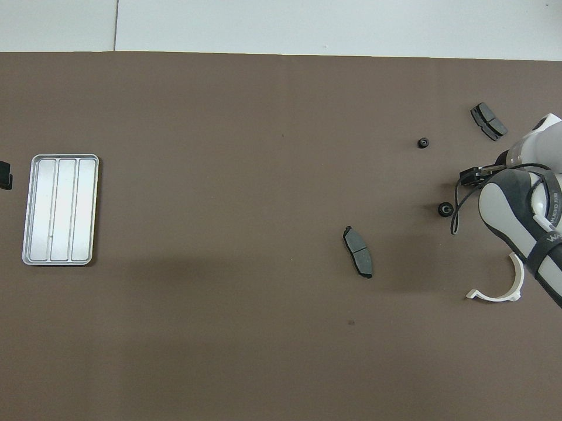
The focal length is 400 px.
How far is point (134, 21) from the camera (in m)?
0.94
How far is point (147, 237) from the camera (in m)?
0.87
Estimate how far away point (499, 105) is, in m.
0.92
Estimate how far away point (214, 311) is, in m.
0.85
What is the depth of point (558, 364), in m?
0.85
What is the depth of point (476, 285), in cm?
86.1
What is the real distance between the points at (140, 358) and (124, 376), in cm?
4.5
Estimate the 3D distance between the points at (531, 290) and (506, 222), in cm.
38.5
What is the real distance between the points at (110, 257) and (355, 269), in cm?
52.4
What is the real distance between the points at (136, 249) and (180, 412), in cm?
34.9
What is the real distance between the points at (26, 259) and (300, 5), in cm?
84.3
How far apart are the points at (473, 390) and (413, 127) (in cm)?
57.7
